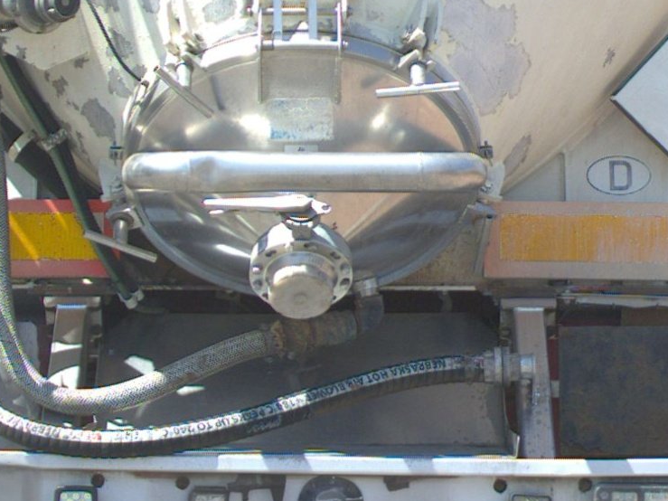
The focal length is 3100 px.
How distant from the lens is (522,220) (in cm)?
756

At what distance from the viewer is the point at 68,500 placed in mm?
7050

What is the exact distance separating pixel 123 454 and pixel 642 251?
146 cm

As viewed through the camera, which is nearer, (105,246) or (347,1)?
(347,1)

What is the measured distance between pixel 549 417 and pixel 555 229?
525 mm

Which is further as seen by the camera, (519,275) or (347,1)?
(519,275)

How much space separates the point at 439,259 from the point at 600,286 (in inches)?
16.3

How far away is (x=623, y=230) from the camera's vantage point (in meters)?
7.65

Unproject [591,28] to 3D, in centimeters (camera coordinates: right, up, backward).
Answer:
(61, 52, -732)

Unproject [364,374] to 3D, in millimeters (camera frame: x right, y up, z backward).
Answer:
(76, -306, -7675)

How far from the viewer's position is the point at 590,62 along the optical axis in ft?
24.2

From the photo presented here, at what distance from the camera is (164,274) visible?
7.36m

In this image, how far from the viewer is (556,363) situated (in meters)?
7.70

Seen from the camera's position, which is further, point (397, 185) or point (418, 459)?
point (418, 459)

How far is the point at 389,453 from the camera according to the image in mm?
7385

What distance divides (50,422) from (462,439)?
103 cm

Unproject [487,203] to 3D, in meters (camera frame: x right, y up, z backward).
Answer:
(0.34, 0.10, -6.82)

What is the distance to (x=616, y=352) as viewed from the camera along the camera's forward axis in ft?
23.9

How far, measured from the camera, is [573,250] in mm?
7589

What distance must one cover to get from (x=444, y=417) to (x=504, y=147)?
2.55 feet

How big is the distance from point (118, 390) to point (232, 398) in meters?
0.38
